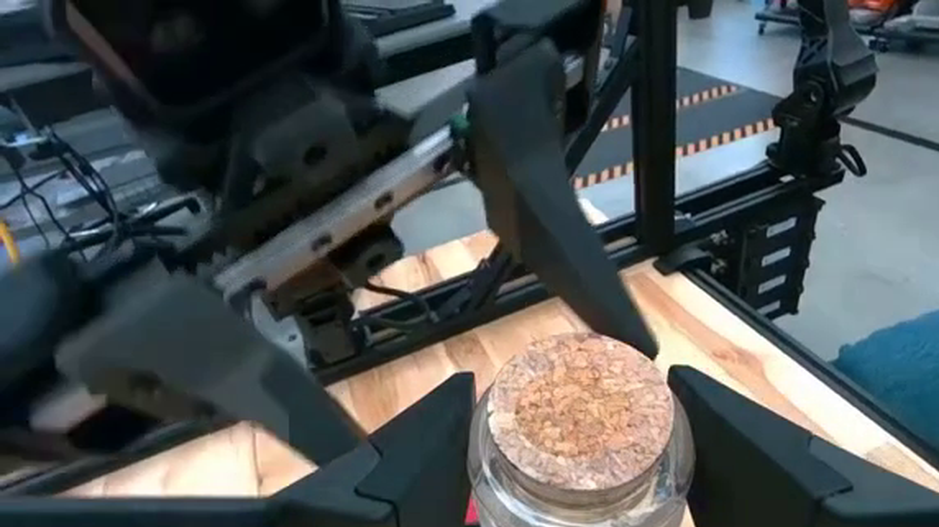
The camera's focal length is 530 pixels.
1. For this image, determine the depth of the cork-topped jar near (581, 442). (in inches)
3 inches
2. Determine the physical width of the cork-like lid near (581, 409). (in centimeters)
3 centimeters
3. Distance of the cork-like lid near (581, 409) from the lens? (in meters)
0.08 meters
